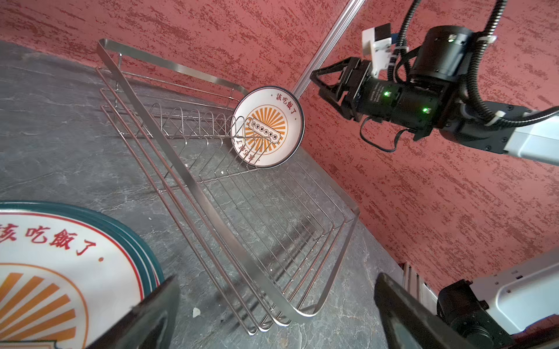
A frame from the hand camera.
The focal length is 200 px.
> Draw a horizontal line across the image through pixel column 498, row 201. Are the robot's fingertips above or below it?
below
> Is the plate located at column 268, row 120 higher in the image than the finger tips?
yes
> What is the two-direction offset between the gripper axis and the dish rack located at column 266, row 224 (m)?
left: 0.016 / down: 0.160
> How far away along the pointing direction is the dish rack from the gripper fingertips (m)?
0.232
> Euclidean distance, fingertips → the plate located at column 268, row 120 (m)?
0.401
